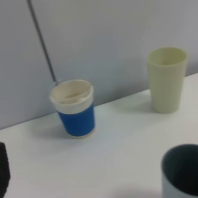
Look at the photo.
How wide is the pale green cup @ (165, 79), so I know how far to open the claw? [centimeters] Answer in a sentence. The estimated width of the pale green cup @ (165, 79) is 6.6 cm.
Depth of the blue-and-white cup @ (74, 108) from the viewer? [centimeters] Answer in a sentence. Relative to the camera, the blue-and-white cup @ (74, 108) sits at a depth of 46.2 cm.
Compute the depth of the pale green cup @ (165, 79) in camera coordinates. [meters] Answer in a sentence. The distance between the lens and the pale green cup @ (165, 79) is 0.490 m.
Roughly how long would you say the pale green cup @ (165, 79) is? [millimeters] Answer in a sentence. The longest side of the pale green cup @ (165, 79) is approximately 139 mm.
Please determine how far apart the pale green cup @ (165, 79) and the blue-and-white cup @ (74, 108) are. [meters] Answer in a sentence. The actual distance between the pale green cup @ (165, 79) and the blue-and-white cup @ (74, 108) is close to 0.188 m.
